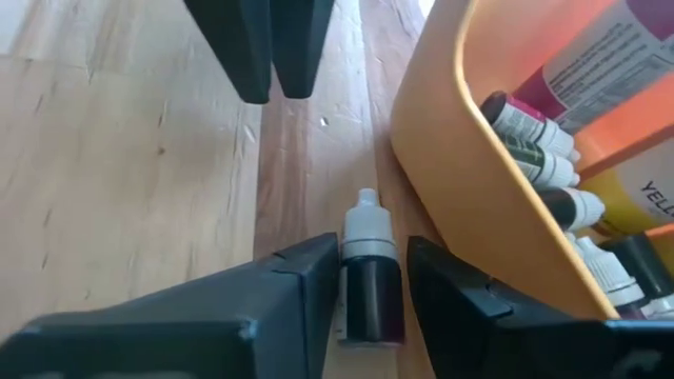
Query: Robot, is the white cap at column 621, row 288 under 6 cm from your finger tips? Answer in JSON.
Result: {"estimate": false}
